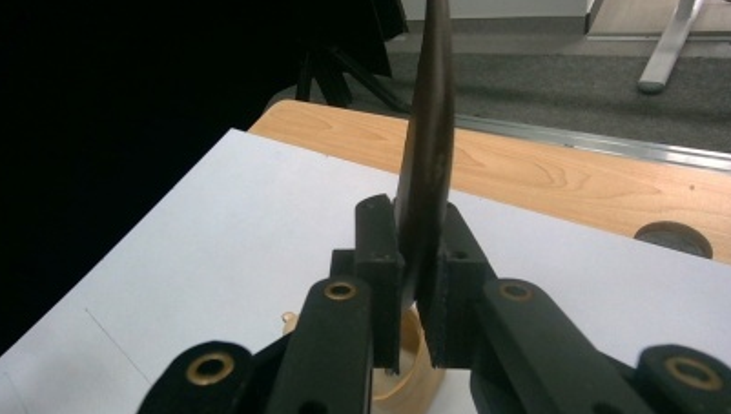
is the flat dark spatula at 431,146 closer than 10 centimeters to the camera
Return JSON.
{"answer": true}
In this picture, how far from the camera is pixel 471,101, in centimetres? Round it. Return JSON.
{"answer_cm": 143}
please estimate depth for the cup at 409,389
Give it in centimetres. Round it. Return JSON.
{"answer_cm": 22}
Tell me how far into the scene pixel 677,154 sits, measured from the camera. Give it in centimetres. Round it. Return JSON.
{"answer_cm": 103}
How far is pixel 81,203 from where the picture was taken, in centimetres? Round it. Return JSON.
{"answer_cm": 101}
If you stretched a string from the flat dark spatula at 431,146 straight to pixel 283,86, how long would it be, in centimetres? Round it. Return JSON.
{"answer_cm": 151}
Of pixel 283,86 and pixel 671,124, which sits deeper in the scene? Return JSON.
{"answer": "pixel 283,86"}
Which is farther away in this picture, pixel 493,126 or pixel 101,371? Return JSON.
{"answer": "pixel 493,126"}
